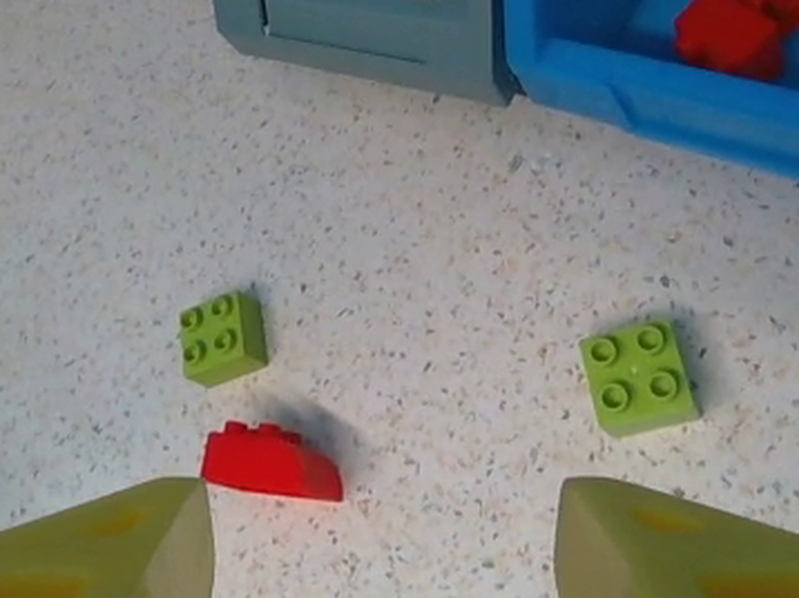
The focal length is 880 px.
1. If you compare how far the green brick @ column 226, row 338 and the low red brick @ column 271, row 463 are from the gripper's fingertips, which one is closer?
the low red brick
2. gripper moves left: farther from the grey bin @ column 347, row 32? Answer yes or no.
no
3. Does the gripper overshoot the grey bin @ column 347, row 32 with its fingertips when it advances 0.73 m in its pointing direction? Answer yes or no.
yes
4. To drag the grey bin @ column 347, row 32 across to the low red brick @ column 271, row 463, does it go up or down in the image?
down
